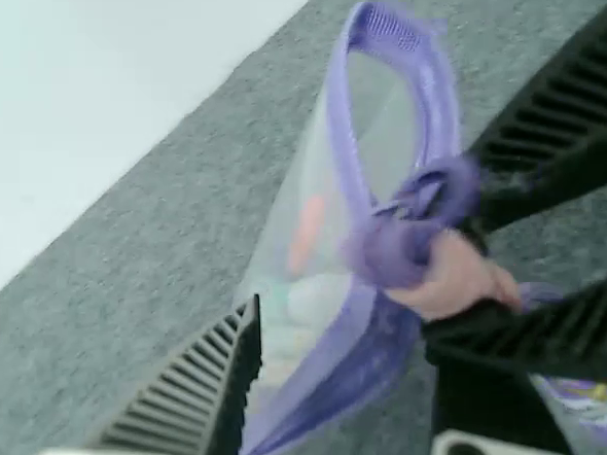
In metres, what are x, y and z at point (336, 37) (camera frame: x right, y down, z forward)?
(0.036, -0.203, 0.502)

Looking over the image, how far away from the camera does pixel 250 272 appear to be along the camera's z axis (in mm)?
340

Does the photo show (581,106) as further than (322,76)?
No

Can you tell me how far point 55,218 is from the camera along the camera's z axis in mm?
472

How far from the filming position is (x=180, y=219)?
42.2 cm

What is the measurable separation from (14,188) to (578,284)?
0.463 m

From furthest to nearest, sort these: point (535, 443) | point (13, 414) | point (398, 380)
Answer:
point (13, 414) → point (398, 380) → point (535, 443)

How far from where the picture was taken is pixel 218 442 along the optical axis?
0.271 ft

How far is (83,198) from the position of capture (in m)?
0.485

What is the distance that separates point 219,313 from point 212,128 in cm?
23.0

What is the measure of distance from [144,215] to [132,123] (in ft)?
0.364

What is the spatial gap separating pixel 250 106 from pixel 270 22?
0.446 ft

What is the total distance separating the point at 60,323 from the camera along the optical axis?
0.400m

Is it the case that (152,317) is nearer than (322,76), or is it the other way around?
(152,317)

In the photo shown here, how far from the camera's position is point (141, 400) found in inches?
3.54

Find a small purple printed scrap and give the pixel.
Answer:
[587, 404]

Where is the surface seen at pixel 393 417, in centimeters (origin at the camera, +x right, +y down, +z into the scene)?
(4.8, 10.2, 25.1)

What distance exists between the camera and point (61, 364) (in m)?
0.370
